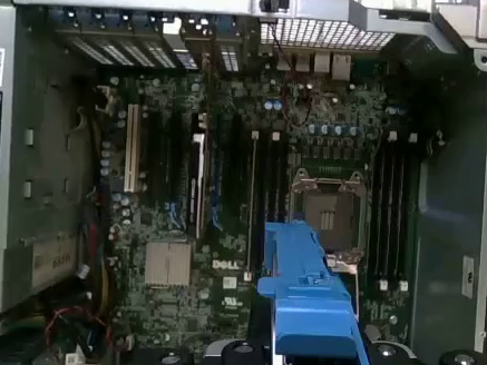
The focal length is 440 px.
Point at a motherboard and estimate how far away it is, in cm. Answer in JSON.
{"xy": [206, 158], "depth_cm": 38.4}
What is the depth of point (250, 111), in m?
0.448
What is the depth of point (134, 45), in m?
0.360
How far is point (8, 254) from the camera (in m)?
0.305
